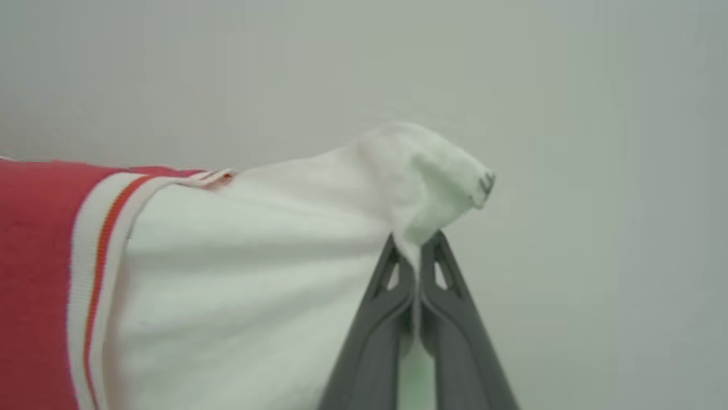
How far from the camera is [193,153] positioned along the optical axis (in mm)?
317

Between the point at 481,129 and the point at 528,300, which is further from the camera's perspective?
the point at 528,300

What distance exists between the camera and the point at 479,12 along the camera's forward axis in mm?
284

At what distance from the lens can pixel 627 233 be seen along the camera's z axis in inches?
12.02

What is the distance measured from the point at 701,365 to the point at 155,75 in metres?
0.52

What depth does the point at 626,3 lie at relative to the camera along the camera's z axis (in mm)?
276

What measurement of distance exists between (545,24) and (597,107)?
0.07 m

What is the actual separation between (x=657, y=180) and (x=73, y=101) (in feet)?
1.51

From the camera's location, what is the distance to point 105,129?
31.8cm

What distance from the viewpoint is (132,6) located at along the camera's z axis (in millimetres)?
301

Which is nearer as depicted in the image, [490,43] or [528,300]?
[490,43]

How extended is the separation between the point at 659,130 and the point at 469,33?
0.17 meters

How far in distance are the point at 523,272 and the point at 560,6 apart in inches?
8.35

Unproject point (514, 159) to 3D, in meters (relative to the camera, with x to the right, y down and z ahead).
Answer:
(0.120, -0.037, 0.303)

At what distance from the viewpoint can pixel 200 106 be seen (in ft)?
1.02

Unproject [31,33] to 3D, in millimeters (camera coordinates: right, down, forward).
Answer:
(-243, -126, 309)

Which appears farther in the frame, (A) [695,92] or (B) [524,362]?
(B) [524,362]

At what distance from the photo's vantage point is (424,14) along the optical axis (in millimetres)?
287

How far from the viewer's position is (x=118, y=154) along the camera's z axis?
321 millimetres

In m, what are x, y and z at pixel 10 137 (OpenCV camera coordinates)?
(-0.270, -0.052, 0.323)

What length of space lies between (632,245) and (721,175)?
9.1 centimetres
